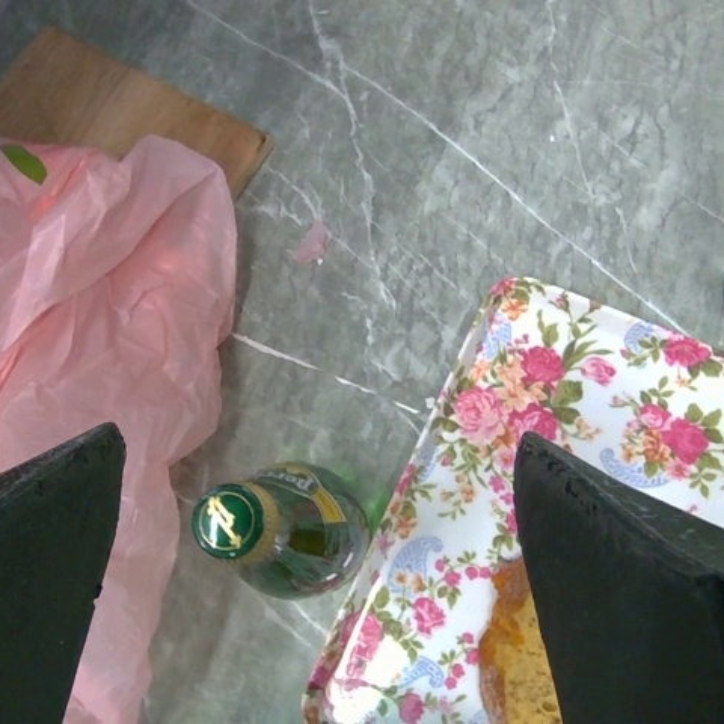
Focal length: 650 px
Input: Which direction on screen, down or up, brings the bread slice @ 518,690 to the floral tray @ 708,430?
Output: up
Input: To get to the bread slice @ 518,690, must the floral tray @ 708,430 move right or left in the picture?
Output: left
